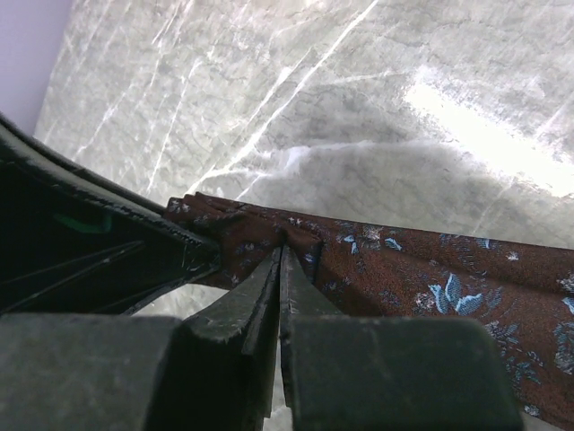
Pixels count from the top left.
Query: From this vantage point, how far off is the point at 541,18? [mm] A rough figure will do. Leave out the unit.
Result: 109
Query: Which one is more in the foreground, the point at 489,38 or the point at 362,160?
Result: point at 489,38
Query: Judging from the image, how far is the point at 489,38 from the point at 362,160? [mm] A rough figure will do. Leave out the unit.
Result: 60
